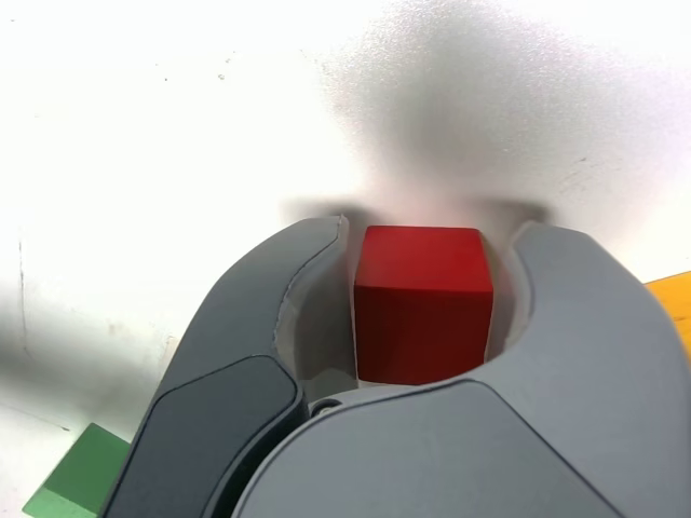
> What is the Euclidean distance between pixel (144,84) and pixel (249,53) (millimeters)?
Just about 40 mm.
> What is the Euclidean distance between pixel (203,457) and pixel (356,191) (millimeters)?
Just about 107 mm.
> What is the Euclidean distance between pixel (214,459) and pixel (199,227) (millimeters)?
Just about 122 mm.
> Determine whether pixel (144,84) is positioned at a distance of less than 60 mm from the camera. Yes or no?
no
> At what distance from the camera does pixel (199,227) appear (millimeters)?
Roughly 169 mm.
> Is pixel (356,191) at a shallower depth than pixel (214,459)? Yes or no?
no
